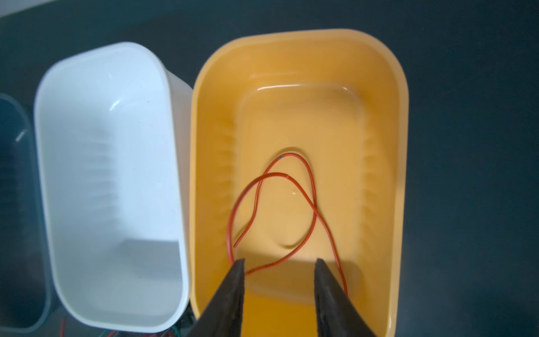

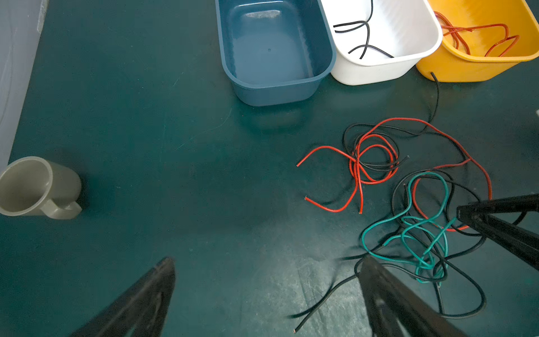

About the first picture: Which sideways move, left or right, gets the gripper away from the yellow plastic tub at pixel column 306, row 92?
left
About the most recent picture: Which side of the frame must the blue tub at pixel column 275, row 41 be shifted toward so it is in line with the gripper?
left
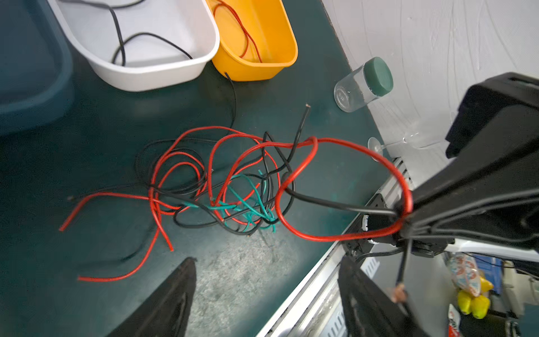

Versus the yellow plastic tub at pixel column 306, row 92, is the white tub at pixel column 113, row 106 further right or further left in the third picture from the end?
left
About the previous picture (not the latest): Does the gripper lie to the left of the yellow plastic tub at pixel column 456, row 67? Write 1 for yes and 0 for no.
1
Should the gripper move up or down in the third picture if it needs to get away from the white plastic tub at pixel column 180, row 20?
down
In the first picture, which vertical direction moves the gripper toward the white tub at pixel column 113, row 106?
up
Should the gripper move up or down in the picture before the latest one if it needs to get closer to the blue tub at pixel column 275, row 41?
up
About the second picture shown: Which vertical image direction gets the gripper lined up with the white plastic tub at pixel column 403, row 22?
up
